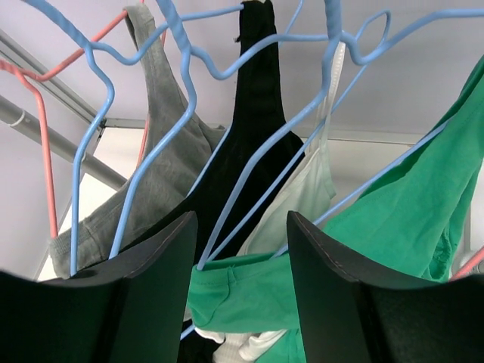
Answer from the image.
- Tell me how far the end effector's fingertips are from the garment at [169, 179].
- Around 21.0 centimetres
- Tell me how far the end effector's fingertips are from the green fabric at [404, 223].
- Around 22.2 centimetres
